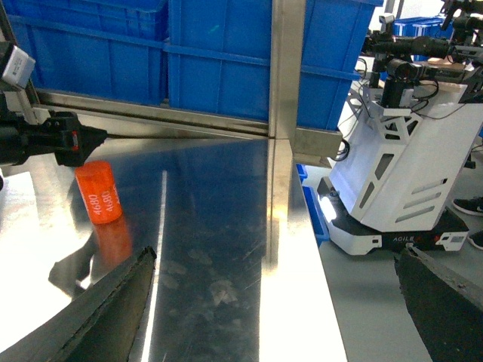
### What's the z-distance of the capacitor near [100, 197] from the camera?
42.8 cm.

